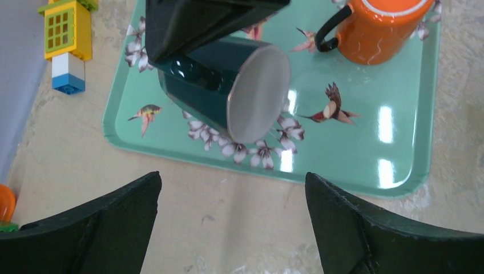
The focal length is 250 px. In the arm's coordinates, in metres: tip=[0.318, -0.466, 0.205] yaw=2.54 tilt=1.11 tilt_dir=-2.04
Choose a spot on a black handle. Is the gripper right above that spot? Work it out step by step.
Black handle: pixel (325, 45)
Spot straight below the gripper: (271, 191)
Error right in the picture ≈ 0.078 m
Error up in the picture ≈ 0.185 m
Picture right, in the arm's axes = (cos(yaw), sin(yaw)) = (cos(2.54), sin(2.54)) = (-0.824, 0.566)
Picture up, in the arm's axes = (-sin(yaw), cos(yaw)) = (-0.566, -0.824)
Move = error right × picture right + error up × picture up = 0.078 × (-0.824, 0.566) + 0.185 × (-0.566, -0.824) = (-0.169, -0.108) m
New position = tip + move = (0.318, -0.466) + (-0.169, -0.108) = (0.149, -0.574) m
Distance to move = √((-0.169)² + (-0.108)²) = 0.201 m
Lined up (within 0.02 m)? 0.201 ≥ 0.02, so no
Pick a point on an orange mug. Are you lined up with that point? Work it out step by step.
Orange mug: pixel (377, 23)
Spot straight below the gripper: (271, 191)
Error right in the picture ≈ 0.127 m
Error up in the picture ≈ 0.168 m
Picture right, in the arm's axes = (cos(yaw), sin(yaw)) = (cos(2.54), sin(2.54)) = (-0.824, 0.566)
Picture up, in the arm's axes = (-sin(yaw), cos(yaw)) = (-0.566, -0.824)
Move = error right × picture right + error up × picture up = 0.127 × (-0.824, 0.566) + 0.168 × (-0.566, -0.824) = (-0.200, -0.067) m
New position = tip + move = (0.318, -0.466) + (-0.200, -0.067) = (0.118, -0.533) m
Distance to move = √((-0.200)² + (-0.067)²) = 0.211 m
Lined up (within 0.02 m)? 0.211 ≥ 0.02, so no
